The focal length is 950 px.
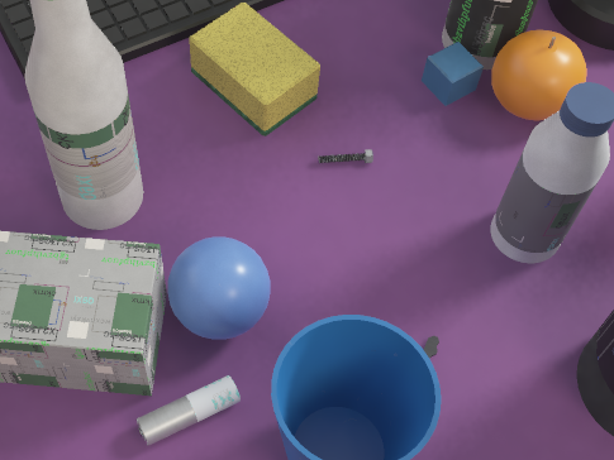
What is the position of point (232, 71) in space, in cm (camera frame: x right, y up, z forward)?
(-5.5, 11.7, 69.9)

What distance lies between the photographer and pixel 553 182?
1.954 feet

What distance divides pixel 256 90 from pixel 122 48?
0.410ft

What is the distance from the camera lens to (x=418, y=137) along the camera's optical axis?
72.9 centimetres

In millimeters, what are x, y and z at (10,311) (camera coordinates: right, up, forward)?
(-177, -49, 558)

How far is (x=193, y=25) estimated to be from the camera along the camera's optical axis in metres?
0.757

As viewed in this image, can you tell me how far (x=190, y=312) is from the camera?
0.591 metres

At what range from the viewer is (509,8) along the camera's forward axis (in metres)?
0.707

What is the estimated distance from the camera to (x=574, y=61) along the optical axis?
70.0 cm

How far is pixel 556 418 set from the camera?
2.041ft

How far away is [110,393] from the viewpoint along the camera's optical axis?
0.610 metres

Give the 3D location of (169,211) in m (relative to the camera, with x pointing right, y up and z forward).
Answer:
(-0.100, 0.013, 0.682)

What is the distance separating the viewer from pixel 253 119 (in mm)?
714
